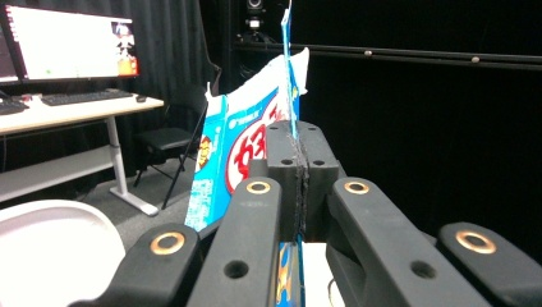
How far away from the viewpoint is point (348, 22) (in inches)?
42.70

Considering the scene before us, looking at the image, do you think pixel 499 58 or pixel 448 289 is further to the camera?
pixel 499 58

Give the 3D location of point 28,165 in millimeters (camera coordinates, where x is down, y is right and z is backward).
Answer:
(76, -1438, -1637)

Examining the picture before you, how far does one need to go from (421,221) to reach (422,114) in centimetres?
44.2

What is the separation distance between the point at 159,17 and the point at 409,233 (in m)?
2.42

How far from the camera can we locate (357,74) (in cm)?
112.4

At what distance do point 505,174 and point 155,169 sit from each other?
235.0cm

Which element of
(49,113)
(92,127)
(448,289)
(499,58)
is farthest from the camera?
(92,127)

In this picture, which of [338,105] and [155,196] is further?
[155,196]

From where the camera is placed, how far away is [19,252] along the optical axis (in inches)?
4.35

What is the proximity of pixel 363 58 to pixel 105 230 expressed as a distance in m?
1.11

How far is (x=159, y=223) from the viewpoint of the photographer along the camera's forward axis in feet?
5.73

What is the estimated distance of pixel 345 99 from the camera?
1180mm

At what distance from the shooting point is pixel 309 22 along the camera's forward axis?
1.18m

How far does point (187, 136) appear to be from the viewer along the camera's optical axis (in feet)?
6.60

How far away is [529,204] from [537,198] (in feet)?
0.09

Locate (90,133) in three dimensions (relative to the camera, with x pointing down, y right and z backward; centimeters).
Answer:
(-13.2, -122.9, -188.1)

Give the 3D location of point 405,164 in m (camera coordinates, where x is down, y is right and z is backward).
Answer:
(0.046, 0.544, -1.102)

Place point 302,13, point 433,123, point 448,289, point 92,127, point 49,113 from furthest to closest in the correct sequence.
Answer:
point 92,127, point 49,113, point 302,13, point 433,123, point 448,289

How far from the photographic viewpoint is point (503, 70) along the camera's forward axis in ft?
2.78

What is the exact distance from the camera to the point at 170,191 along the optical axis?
6.349 ft

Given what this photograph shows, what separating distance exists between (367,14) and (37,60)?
1.62 metres

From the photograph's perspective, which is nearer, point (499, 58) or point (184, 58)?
point (499, 58)
